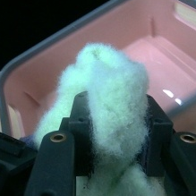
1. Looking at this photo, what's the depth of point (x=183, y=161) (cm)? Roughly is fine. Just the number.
6
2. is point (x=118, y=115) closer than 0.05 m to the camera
No
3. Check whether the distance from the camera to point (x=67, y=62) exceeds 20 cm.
Yes
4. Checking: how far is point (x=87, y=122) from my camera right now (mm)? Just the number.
76
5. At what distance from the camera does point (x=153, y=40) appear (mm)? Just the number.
331
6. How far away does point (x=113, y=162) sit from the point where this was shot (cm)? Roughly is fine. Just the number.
8
